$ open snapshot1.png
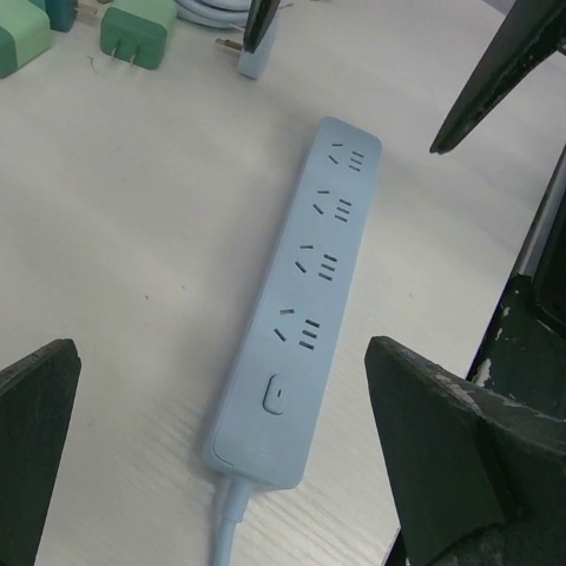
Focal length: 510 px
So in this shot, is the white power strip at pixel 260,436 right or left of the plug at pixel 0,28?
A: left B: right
B

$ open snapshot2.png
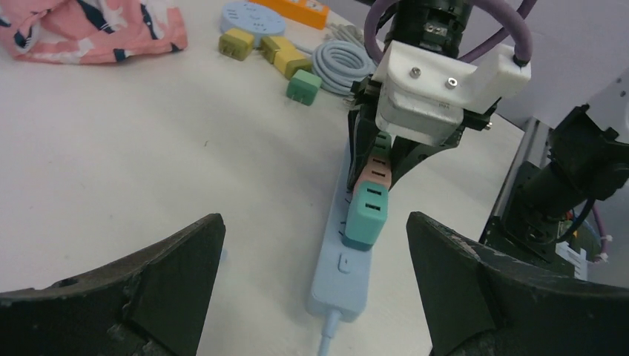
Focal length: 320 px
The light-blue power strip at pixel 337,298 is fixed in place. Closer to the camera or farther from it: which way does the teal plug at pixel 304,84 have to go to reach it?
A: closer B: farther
A

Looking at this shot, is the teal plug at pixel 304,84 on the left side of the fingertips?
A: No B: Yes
B

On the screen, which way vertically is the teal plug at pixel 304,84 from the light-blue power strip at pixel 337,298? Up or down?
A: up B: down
A

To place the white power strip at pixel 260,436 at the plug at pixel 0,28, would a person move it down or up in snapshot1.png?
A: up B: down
A

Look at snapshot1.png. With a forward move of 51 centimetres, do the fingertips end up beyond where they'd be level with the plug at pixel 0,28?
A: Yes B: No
A

